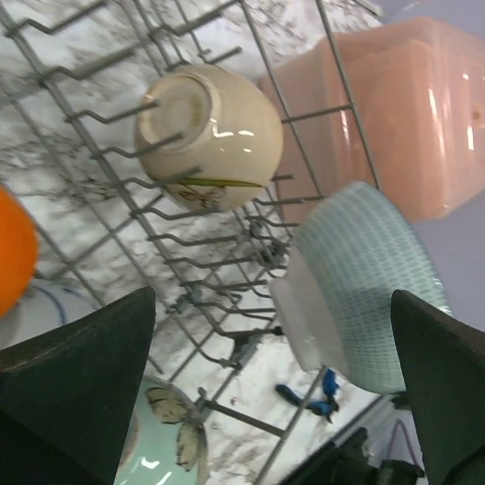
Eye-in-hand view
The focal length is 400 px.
Q: Looking at the gripper, is the beige bowl at (229, 125) off to its left or its right?
A: left
Q: Along the gripper's pointing direction, would the beige bowl at (229, 125) lie beyond a 12 inches advance?
A: no
Q: Is the blue-patterned white bowl at (358, 252) positioned to the left or right of the gripper in this frame?
A: right
